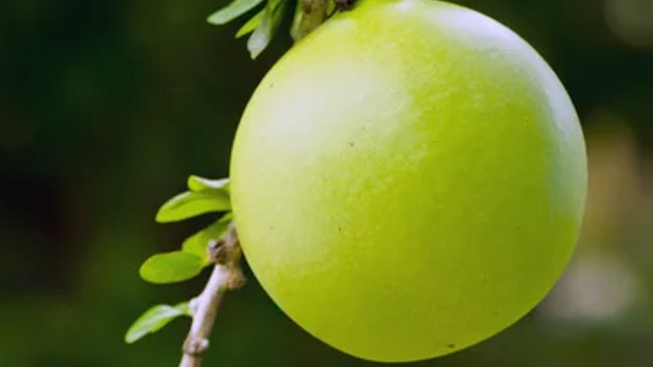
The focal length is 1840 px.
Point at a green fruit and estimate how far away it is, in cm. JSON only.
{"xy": [408, 180], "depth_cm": 59.8}
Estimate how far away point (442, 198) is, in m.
0.60
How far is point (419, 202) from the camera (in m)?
0.60
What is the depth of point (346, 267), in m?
0.61
